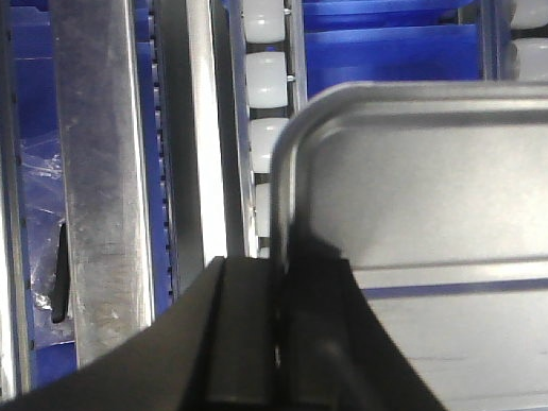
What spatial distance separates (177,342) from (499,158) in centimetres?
8.5

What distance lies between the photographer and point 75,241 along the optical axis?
24.4 centimetres

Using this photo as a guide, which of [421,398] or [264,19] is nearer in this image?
[421,398]

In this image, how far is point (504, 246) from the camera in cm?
12.9

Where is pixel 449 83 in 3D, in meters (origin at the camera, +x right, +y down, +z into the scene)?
(0.038, -0.027, 0.114)

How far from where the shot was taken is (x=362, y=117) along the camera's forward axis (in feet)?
0.374

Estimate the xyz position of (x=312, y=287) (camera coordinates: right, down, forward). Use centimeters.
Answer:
(0.7, 1.6, 10.1)

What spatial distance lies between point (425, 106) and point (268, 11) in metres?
0.186

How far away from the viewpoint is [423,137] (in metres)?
0.119

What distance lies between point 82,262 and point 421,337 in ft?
0.551

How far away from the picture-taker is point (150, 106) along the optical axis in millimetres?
259

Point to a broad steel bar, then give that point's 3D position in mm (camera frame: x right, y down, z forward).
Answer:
[91, 140], at (-85, -30, 243)

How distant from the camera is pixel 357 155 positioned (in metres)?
0.118

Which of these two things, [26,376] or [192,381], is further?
[26,376]

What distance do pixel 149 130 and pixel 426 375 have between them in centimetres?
17.5

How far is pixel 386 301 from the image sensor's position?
129mm

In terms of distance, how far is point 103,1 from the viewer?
0.799 feet
